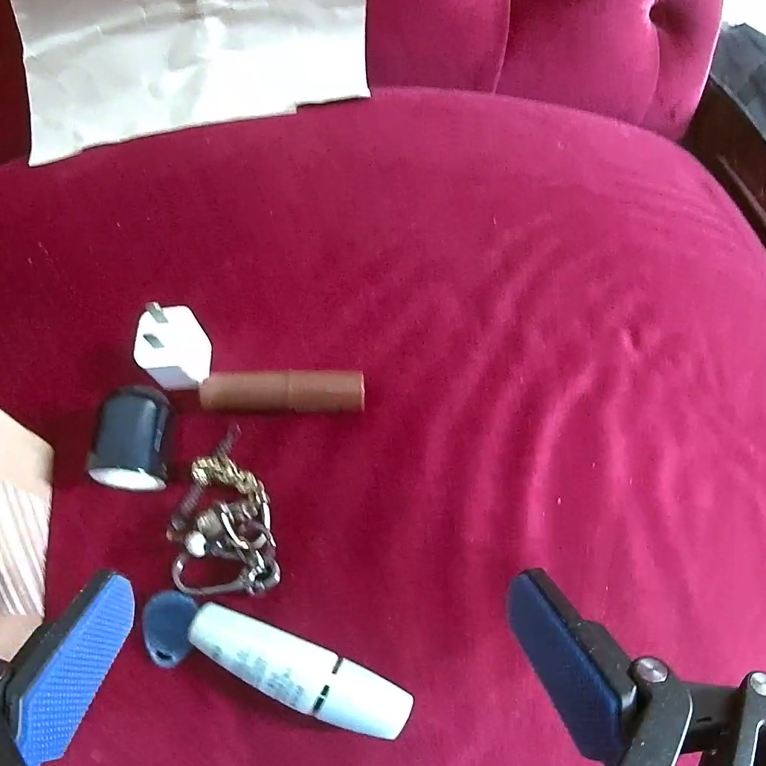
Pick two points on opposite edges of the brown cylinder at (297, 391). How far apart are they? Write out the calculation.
Physical size ≈ 7.3 cm
Endpoints: (197, 391), (364, 391)
Apparent size = 364 − 197 = 167 px
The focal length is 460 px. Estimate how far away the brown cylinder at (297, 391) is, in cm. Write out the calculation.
Depth = focal length × physical size / apparent size = 460 × 7.3 / 167 = 20.1 cm
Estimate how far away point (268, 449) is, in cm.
19.9
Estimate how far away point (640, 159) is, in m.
0.276
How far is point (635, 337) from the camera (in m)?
0.212
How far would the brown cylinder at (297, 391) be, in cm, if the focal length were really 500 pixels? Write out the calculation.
Depth = focal length × physical size / apparent size = 500 × 7.3 / 167 = 21.9 cm
